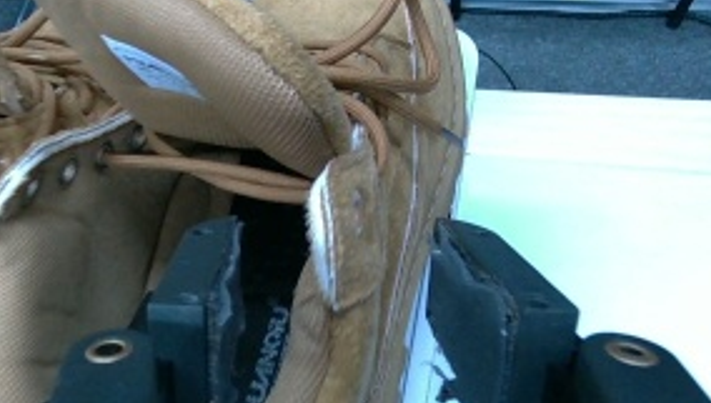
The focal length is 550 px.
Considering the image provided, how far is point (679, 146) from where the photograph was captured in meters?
0.440

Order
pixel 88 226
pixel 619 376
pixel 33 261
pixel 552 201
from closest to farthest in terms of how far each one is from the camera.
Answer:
pixel 619 376, pixel 33 261, pixel 88 226, pixel 552 201

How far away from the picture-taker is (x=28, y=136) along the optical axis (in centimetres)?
14.8

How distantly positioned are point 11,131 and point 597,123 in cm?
42.2

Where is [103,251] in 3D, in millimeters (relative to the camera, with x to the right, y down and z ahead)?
(-74, 15, 152)

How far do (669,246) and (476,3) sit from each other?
97.9 cm

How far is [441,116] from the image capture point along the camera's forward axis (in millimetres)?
218

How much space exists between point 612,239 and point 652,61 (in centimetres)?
91.5

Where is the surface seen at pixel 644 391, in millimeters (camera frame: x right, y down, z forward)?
(32, 21, 63)

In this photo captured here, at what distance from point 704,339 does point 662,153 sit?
0.451 ft

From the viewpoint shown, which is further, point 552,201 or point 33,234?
point 552,201

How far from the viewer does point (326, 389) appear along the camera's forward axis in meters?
0.100

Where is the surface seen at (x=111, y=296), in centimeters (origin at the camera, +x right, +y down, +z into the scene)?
(-7.4, 2.9, 15.6)

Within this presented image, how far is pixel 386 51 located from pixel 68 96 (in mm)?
108

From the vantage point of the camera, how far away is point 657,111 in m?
0.453

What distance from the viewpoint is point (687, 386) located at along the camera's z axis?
0.212 ft

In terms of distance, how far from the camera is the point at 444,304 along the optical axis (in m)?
0.095

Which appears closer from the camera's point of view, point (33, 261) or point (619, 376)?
point (619, 376)

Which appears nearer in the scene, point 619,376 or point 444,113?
point 619,376

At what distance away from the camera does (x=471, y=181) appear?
0.438m

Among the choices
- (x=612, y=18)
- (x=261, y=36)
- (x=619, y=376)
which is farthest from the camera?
(x=612, y=18)

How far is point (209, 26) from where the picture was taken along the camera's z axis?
0.332 feet

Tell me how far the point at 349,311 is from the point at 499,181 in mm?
356
